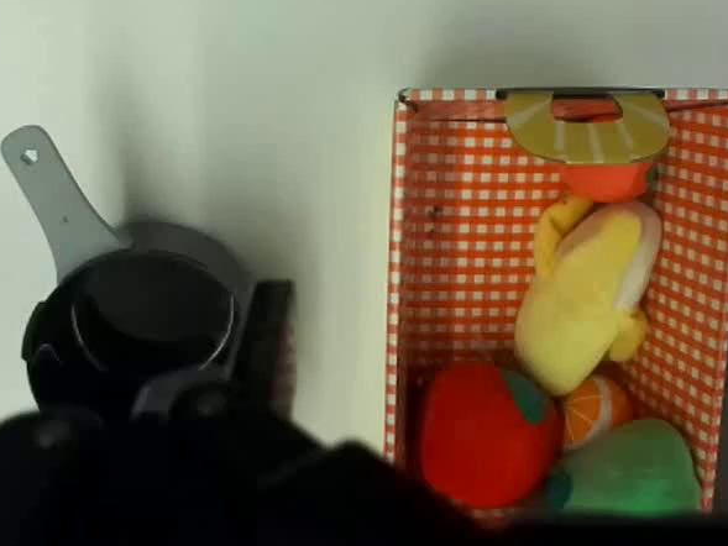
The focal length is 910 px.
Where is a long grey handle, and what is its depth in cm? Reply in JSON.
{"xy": [78, 234], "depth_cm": 44.2}
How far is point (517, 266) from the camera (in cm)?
54.1
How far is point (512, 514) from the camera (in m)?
0.518
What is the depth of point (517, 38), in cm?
52.3
